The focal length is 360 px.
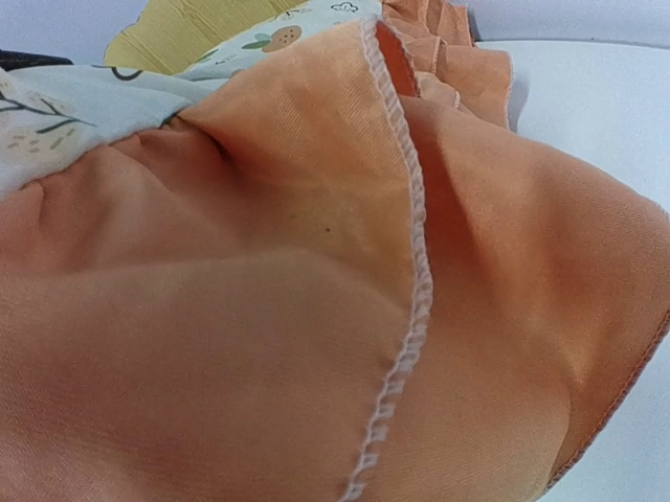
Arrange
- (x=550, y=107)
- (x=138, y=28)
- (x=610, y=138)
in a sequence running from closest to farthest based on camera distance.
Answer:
(x=610, y=138), (x=550, y=107), (x=138, y=28)

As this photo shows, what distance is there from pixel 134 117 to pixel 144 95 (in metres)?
0.014

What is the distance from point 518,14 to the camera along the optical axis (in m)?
0.315

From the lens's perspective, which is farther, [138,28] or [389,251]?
[138,28]

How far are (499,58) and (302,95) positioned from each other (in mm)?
258

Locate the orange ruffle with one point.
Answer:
(315, 263)

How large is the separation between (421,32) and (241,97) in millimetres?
291

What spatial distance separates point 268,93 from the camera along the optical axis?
0.064 metres

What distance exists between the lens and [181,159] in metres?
0.067

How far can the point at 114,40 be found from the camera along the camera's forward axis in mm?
366

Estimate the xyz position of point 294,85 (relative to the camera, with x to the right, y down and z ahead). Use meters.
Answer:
(-0.006, -0.031, 0.062)

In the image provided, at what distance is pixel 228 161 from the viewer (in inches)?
2.92

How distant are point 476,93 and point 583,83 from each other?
5.19 inches

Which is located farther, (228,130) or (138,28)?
(138,28)

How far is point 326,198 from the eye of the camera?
0.068 meters

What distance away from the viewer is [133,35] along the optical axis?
14.27 inches

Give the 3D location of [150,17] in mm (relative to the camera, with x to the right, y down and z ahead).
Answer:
(-220, -291, 343)

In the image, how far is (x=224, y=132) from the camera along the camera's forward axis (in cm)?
7.2
